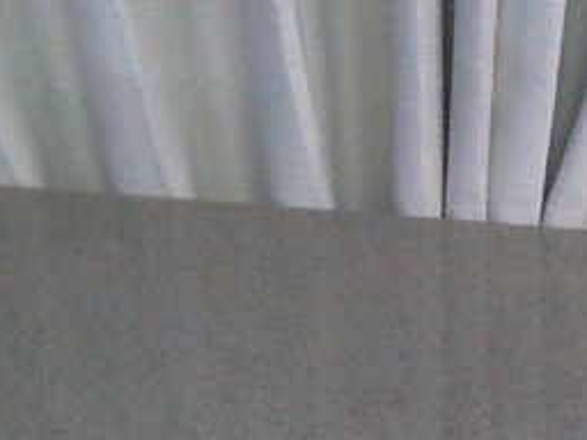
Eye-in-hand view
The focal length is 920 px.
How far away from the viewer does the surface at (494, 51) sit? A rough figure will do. 24 inches
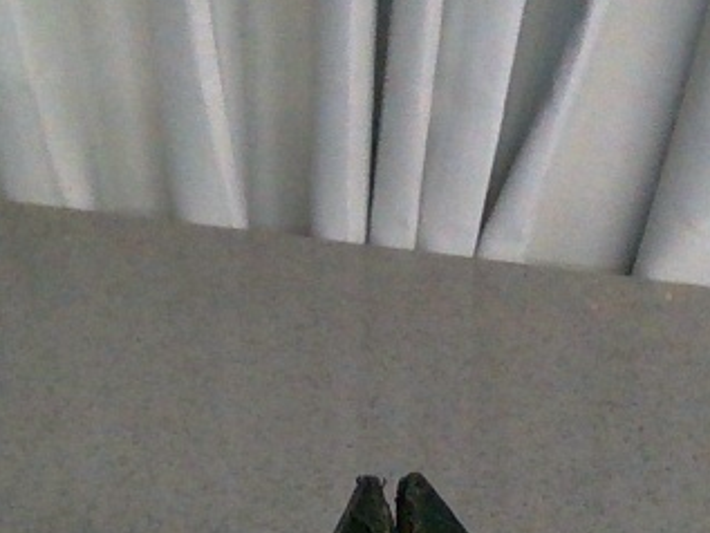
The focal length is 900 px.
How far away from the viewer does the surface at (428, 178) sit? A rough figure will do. 23 inches
